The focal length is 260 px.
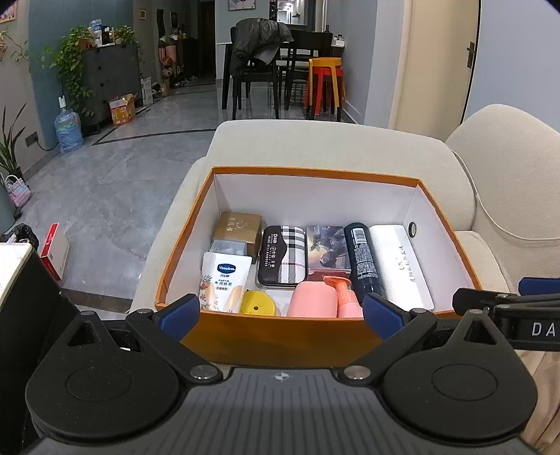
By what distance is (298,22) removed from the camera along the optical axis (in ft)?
10.39

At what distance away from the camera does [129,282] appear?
0.80 metres

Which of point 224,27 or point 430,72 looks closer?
point 430,72

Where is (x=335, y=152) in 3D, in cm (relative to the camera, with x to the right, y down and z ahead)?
(10.0, -16.0, 49.0)

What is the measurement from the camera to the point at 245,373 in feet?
0.20

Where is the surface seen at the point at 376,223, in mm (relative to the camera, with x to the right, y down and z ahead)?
(137, -18, 374)

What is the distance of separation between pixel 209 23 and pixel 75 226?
171.42 inches

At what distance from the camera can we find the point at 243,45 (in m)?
1.46

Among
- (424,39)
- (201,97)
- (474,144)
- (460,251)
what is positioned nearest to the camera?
(460,251)

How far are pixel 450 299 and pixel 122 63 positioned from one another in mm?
3429

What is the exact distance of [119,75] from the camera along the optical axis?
2.11 metres

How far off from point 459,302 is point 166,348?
176 mm

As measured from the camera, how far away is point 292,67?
205.8cm

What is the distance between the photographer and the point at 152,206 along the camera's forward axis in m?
1.13

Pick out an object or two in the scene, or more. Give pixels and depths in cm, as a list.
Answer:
- plaid case [282,256]: 34.3 cm
- orange box [280,338]: 20.7 cm
- dark bottle [364,261]: 31.9 cm
- picture box [327,250]: 34.3 cm
- grey tiled floor [105,196]: 120.4 cm
- gold carton [238,226]: 36.1 cm

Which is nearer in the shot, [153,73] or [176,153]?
[176,153]

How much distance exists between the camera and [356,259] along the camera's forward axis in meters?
0.32

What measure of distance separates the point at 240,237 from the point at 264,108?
7.444 ft
